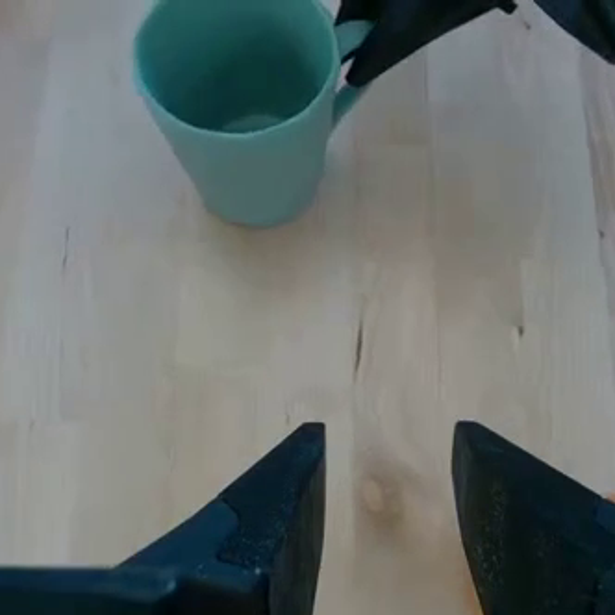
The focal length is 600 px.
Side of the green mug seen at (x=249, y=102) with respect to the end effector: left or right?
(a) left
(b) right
(a)

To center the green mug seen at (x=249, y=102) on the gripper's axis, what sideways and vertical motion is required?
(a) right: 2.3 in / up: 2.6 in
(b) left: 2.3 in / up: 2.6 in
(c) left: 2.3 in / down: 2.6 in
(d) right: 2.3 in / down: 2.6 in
(b)

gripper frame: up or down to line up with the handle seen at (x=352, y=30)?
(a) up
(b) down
(a)

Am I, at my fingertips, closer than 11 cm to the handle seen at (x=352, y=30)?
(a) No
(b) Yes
(a)

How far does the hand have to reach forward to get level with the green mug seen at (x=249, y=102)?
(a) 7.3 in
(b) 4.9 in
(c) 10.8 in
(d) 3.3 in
(c)

